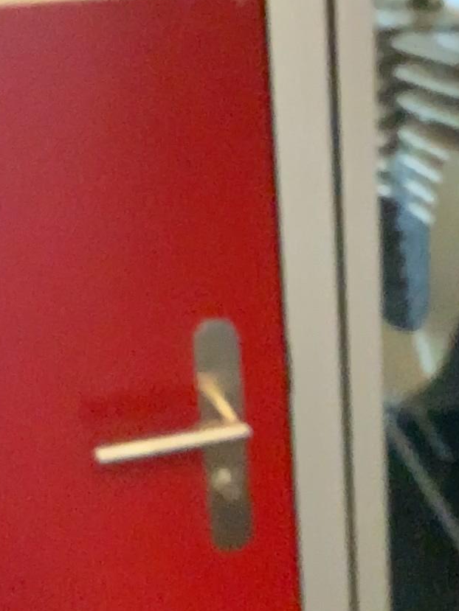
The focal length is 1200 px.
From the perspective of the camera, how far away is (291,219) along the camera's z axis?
3.35 ft

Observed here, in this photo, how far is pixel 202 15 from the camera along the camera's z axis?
0.94 m

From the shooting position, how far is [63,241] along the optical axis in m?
0.97

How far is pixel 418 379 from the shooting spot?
2.81 meters

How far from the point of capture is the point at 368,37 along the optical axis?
1.00 meters

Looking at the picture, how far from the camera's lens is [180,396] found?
1.06 m

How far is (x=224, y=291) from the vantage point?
3.37ft

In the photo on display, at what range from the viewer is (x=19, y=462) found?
1032mm
